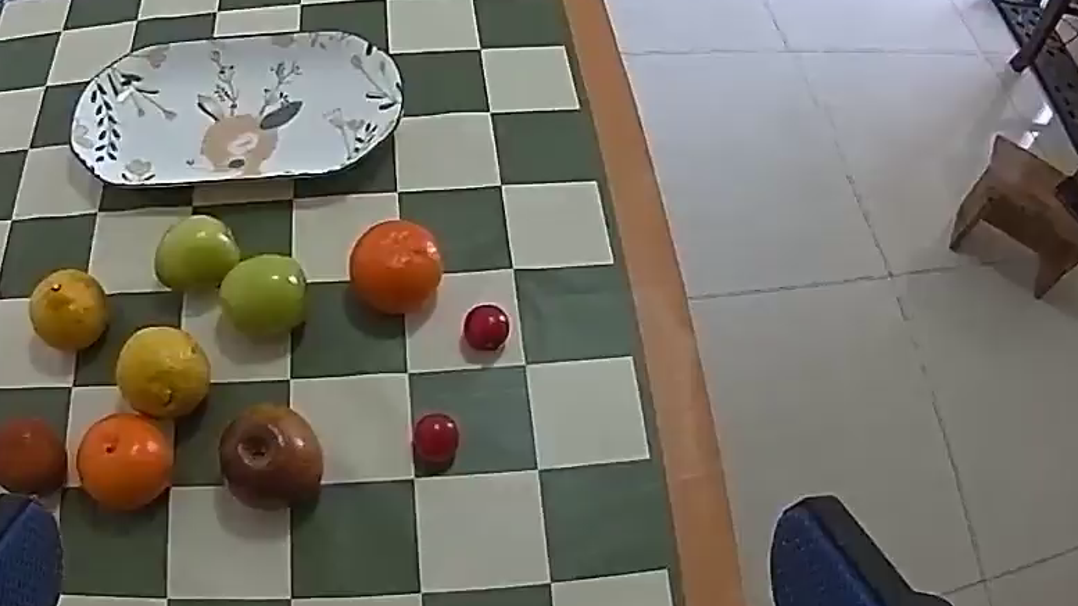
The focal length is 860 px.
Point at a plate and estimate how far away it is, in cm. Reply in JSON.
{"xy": [240, 107], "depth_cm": 69.2}
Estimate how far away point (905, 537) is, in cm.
115.9
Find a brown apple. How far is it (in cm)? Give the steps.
Pixel: (271, 451)
Opposite edges: (219, 454), (322, 454)
Size in pixels = 322 - 219 = 103 px
Actual size: about 6.2 cm
Depth = focal length * actual size / size in pixels = 860 * 6.2 / 103 = 51.8 cm
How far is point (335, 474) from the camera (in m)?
0.532
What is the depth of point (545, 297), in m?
0.597
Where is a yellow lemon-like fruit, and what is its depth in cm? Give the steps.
Pixel: (163, 376)
Opposite edges: (115, 372), (210, 372)
Size in pixels = 210 - 115 = 95 px
Actual size: about 6.1 cm
Depth = focal length * actual size / size in pixels = 860 * 6.1 / 95 = 55.2 cm
